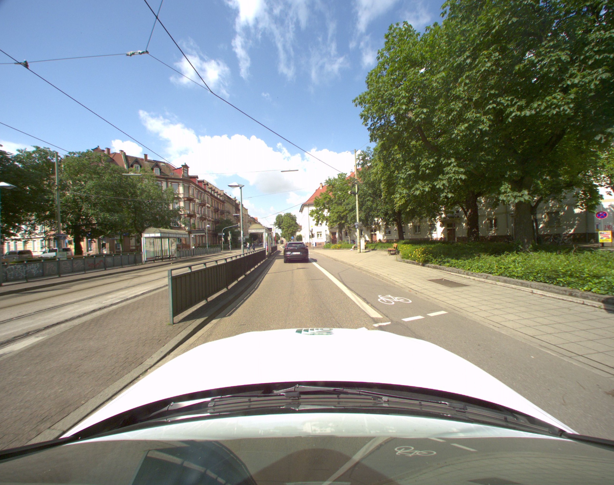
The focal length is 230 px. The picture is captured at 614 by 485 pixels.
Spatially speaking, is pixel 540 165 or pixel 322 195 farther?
pixel 322 195

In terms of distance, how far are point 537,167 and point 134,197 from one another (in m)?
38.9

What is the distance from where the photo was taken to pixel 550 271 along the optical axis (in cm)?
574

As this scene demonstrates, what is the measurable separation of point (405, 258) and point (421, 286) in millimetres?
5926

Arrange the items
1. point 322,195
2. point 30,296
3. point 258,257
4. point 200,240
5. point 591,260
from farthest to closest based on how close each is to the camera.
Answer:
point 200,240, point 322,195, point 258,257, point 30,296, point 591,260

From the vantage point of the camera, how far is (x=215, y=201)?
2816 inches

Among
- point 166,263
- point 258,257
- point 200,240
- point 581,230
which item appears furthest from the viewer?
point 200,240

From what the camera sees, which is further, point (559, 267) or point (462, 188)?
point (462, 188)

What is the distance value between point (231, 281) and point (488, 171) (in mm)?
9477

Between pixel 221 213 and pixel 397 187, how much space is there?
74013 mm

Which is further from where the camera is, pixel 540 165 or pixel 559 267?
pixel 540 165

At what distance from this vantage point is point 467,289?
651 centimetres

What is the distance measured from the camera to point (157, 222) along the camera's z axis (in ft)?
111

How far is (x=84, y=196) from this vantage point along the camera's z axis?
24363 mm

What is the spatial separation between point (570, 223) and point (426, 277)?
27646 millimetres

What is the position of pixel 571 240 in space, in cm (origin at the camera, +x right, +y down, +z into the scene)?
(2695, -8, 2383)

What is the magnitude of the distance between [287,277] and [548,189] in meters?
26.0

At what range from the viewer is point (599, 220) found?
2180cm

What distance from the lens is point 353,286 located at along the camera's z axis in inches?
300

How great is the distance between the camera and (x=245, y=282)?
8044 mm

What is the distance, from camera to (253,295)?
6.59 metres

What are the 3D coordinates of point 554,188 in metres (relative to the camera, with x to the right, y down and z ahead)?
(21.80, -4.65, 20.61)

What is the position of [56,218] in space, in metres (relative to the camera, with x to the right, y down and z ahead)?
(-26.71, -2.34, 24.05)
